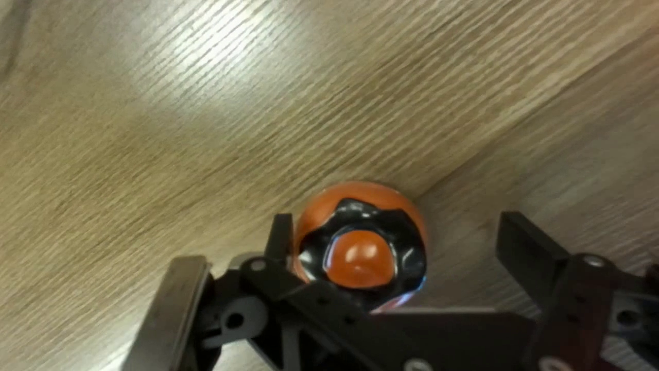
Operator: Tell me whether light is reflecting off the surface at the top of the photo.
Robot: Yes, it is
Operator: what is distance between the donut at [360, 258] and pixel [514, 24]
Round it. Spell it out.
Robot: Twelve centimetres.
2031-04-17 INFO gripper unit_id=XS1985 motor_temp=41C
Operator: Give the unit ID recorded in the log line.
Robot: XS1985
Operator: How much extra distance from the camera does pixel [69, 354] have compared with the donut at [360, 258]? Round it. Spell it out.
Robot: Nine centimetres.
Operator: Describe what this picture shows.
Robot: A round orange and black object, resembling a toy donut, sits on a wood-grain surface near the black fingers of a gripper.
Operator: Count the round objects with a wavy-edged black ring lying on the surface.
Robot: Just one
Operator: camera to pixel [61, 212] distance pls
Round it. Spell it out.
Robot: Twenty-one centimetres.
